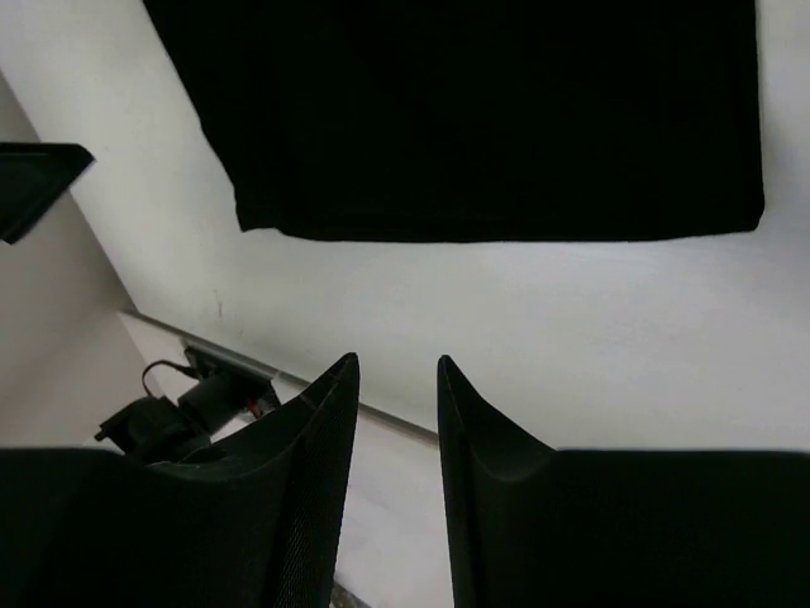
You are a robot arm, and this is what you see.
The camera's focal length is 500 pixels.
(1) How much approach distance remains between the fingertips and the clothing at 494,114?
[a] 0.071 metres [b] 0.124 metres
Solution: [b]
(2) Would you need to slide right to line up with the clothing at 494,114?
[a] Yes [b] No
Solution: [a]
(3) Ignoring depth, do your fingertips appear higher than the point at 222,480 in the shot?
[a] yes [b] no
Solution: [a]
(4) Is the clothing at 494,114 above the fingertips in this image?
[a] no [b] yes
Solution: [b]
